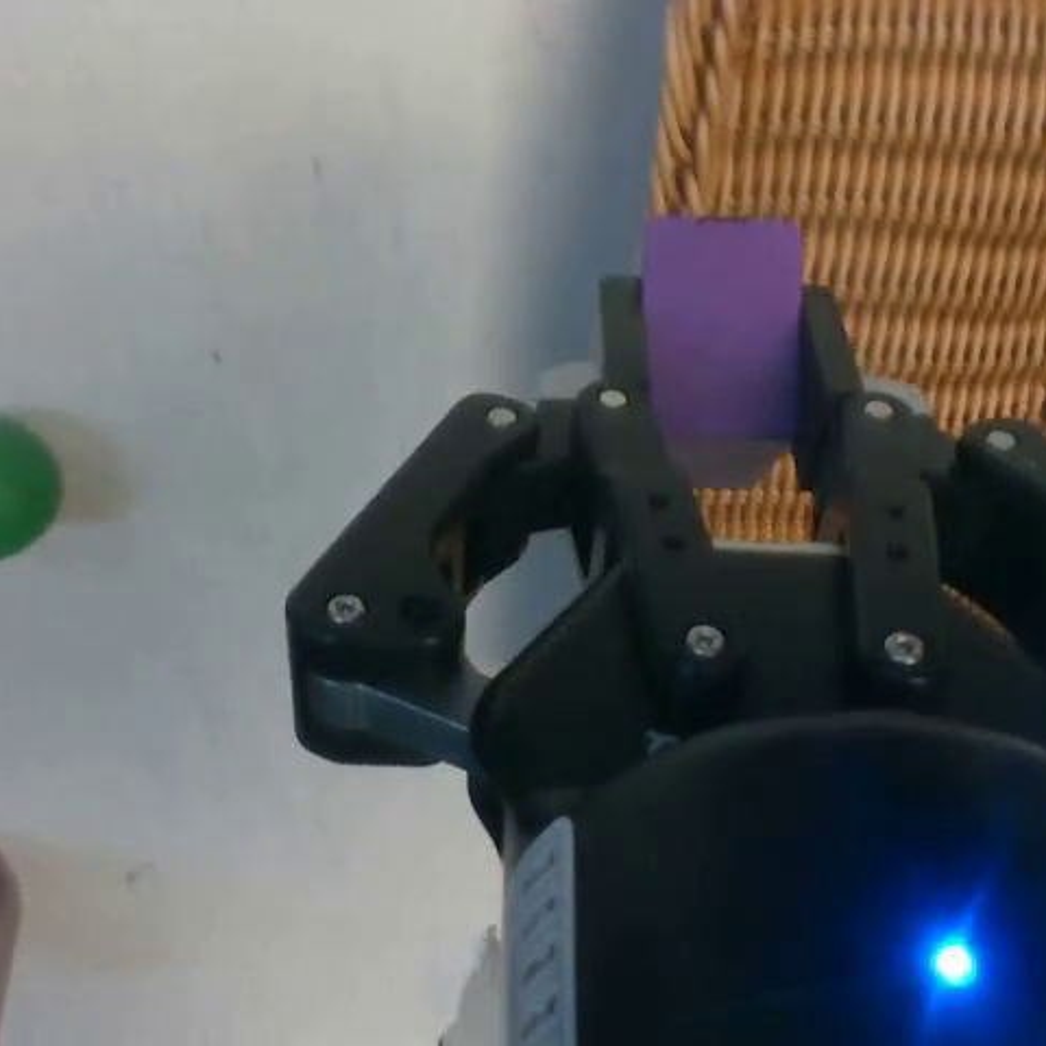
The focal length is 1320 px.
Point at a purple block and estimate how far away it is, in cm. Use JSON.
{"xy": [715, 347], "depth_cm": 21.2}
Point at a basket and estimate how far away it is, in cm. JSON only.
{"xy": [996, 195], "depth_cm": 39.7}
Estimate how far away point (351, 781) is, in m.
0.53
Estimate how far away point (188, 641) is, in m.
0.48
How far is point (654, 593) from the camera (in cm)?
14.5
